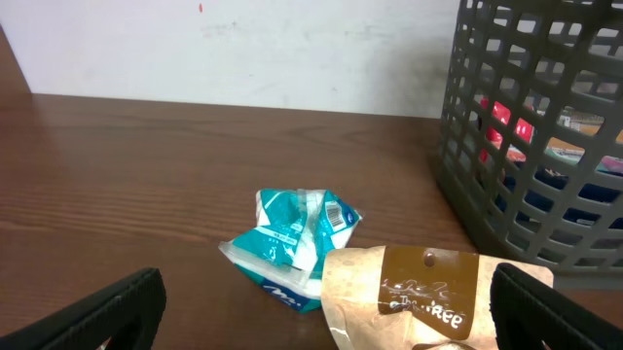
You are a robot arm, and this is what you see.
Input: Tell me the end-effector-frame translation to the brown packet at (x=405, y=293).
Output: To get to the brown packet at (x=405, y=293): 6.7 centimetres to the right, 10.4 centimetres down and 9.7 centimetres forward.
